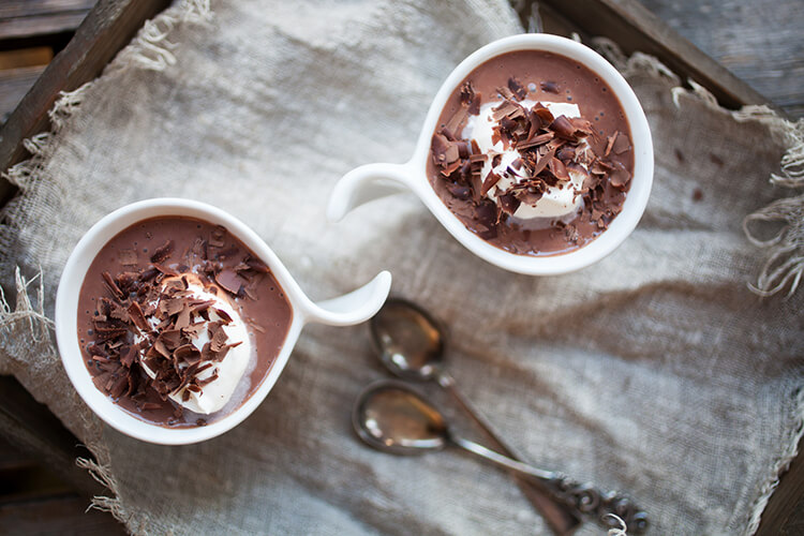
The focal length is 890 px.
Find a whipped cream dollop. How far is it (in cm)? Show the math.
Pixel: (199, 339)
Edges: (196, 277), (213, 412)
Span in pixels = sqrt((213 - 196)**2 + (412 - 277)**2) = 136 px
Actual span ~ 4.9 cm
Depth = focal length * actual span / span in pixels = 890 * 4.9 / 136 = 32.1 cm
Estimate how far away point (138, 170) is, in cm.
37.2
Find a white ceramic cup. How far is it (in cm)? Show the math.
Pixel: (255, 243)
Edges: (56, 327), (387, 295)
Span in pixels = sqrt((387 - 56)**2 + (327 - 295)**2) = 333 px
Actual span ~ 12.0 cm
Depth = focal length * actual span / span in pixels = 890 * 12.0 / 333 = 32.1 cm
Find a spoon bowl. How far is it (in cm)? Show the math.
Pixel: (398, 420)
Edges: (355, 403), (446, 438)
Span in pixels = sqrt((446 - 355)**2 + (438 - 403)**2) = 97 px
Actual span ~ 4.3 cm
Depth = focal length * actual span / span in pixels = 890 * 4.3 / 97 = 39.5 cm
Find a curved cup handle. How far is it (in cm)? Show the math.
Pixel: (351, 303)
Edges: (307, 321), (390, 288)
Span in pixels = sqrt((390 - 307)**2 + (321 - 288)**2) = 89 px
Actual span ~ 3.3 cm
Depth = focal length * actual span / span in pixels = 890 * 3.3 / 89 = 33.0 cm
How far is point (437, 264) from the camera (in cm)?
38.5
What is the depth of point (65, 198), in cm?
36.4
